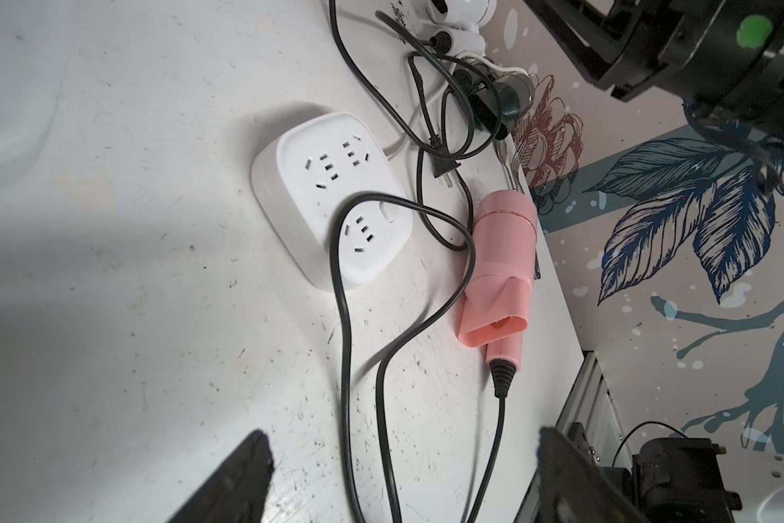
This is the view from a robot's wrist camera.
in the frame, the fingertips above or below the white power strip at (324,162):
Below.
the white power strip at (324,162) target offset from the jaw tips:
Left: 5 cm, then up: 3 cm, then forward: 15 cm.
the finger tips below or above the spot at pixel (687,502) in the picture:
Above.
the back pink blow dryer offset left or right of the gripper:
Right: 8 cm.
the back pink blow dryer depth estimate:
31 cm.
